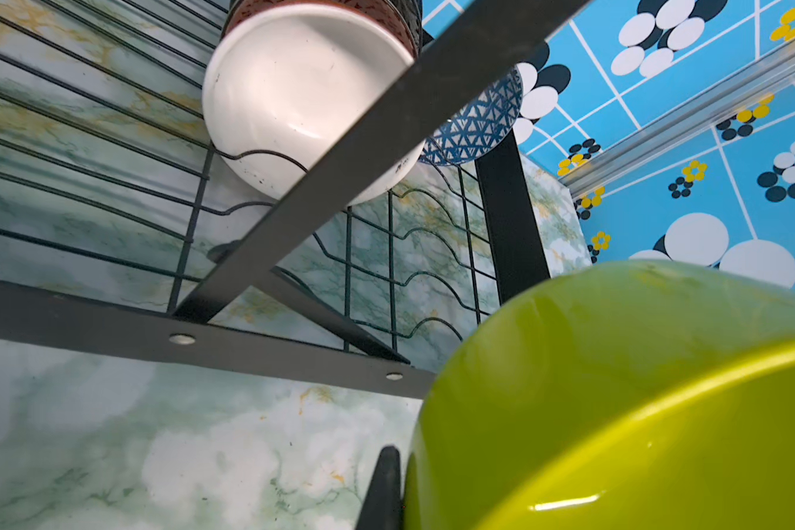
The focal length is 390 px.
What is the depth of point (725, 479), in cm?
10.4
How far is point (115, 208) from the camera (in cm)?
19.2
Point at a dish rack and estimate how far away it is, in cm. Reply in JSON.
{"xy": [41, 210], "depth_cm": 17.2}
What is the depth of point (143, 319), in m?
0.12
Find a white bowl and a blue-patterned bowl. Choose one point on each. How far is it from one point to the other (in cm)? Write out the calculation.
White bowl: pixel (304, 66), depth ≈ 23.2 cm
Blue-patterned bowl: pixel (476, 129), depth ≈ 37.0 cm
Offset in the image plane ≈ 12.7 cm
Depth offset = 37.0 - 23.2 = 13.8 cm
Straight-line distance = √(offset in the image plane² + depth offset²) = √(12.7² + 13.8²) = 18.8 cm
